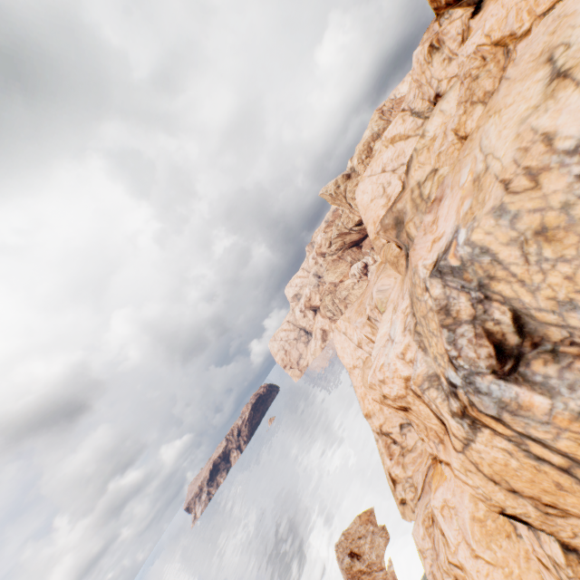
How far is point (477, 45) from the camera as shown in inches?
688

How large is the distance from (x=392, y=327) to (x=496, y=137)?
9.70 meters

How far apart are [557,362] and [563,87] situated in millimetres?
7055

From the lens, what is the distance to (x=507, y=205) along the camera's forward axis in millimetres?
7281

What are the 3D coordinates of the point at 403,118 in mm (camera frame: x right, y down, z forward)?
(12329, -18617, 31438)

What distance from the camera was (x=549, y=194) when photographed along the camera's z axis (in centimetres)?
662

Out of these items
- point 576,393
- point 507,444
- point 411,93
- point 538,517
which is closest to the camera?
point 576,393

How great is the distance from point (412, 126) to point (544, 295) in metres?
29.3

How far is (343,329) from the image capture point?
4194 centimetres

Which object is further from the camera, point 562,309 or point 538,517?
point 538,517

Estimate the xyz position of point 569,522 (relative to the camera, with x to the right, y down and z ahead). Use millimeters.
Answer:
(10567, 8786, 10961)

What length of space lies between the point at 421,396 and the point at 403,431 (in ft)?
98.5

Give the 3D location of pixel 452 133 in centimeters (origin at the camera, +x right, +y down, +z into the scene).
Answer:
(1011, -971, 1802)

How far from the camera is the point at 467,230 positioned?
867 centimetres

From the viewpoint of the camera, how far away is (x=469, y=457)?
12.4m

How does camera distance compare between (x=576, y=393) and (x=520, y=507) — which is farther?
(x=520, y=507)

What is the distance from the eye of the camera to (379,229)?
2673 centimetres

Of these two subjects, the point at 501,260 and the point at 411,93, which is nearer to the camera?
the point at 501,260

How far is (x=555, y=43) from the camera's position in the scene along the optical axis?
298 inches

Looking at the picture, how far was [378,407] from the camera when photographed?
1604 inches

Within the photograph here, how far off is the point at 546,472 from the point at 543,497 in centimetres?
234

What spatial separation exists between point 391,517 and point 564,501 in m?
35.6

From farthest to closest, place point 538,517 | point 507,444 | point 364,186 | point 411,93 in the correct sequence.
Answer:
point 364,186, point 411,93, point 538,517, point 507,444
